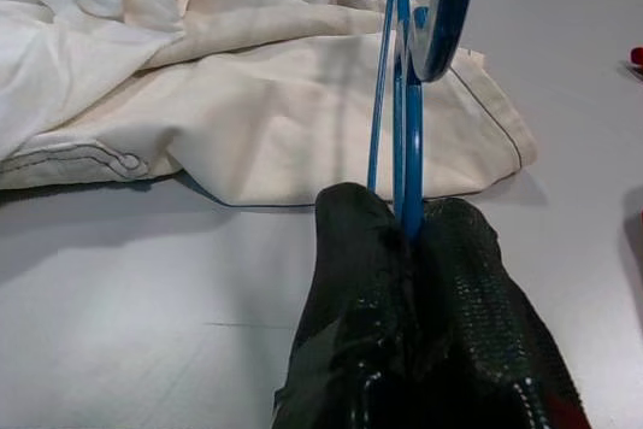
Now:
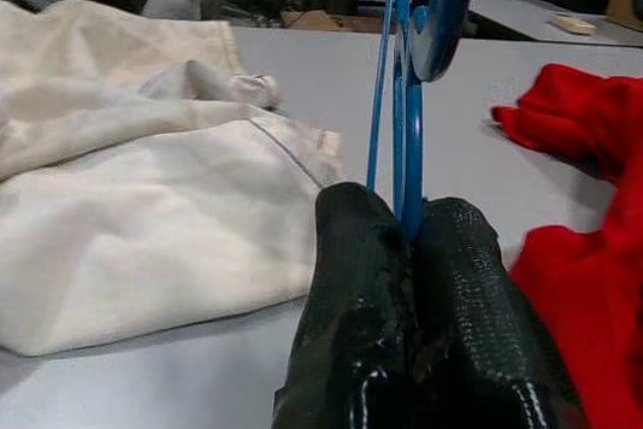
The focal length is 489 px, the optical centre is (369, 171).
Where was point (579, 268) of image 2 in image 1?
out of view
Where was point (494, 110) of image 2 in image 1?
[634, 52]
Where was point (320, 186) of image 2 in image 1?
[474, 97]
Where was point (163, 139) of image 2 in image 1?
[324, 40]
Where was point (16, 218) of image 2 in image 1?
[215, 91]
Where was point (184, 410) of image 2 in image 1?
hidden
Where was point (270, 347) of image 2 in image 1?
hidden
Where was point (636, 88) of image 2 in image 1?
out of view
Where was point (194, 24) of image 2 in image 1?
out of view
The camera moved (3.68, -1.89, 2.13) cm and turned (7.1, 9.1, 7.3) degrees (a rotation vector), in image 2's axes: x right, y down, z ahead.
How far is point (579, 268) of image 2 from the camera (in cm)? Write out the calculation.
Same point in image 1: out of view, so can't triangulate
Estimated depth ≈ 24.4 cm
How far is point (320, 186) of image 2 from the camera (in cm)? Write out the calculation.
Same point in image 1: (474, 97)
Lens distortion: small
Corrected for the turn = (474, 97) rotated by (-7.1, -9.1, -7.3) degrees = (388, 152)
Shift in x = 388 - 320 = 68 px
Pixels from centre = 388 - 369 = 19 px
Depth = (focal length · move right - pixels from centre · move ahead) / shift = (489 · 3.68 - 19 · 2.13) / 68 = (1799.52 - 40.47) / 68 = 1759.05 / 68 = 25.9 cm
